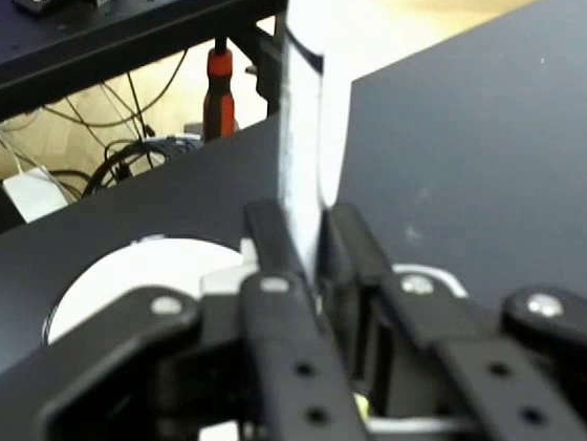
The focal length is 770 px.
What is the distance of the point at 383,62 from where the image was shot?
189.2 centimetres

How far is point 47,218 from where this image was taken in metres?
0.413

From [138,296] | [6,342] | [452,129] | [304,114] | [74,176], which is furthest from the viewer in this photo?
[74,176]

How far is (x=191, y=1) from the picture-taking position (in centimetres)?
46.9

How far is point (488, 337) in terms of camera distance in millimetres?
115

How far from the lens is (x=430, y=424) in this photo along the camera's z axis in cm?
10.5

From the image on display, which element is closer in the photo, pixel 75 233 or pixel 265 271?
pixel 265 271

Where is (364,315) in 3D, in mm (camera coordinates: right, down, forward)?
(12, 17, 144)

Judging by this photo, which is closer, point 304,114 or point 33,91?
point 304,114

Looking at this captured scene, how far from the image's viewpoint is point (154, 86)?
1.623 meters

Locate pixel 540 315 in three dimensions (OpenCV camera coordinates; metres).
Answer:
(0.037, 0.014, 0.127)

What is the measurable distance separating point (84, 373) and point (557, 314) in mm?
72

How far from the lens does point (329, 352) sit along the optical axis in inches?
4.15

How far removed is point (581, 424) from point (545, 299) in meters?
0.036

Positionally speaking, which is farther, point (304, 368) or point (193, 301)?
point (193, 301)

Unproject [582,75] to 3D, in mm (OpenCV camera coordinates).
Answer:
(190, -99, 548)

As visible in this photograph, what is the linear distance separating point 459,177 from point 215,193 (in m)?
0.143

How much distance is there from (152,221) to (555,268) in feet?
0.695

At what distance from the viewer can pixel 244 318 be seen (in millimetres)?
119

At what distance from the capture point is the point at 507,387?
0.102 meters

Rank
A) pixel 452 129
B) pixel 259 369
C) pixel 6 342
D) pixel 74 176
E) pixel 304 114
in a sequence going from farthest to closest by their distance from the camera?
pixel 74 176
pixel 452 129
pixel 6 342
pixel 304 114
pixel 259 369

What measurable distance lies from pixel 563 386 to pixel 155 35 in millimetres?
388
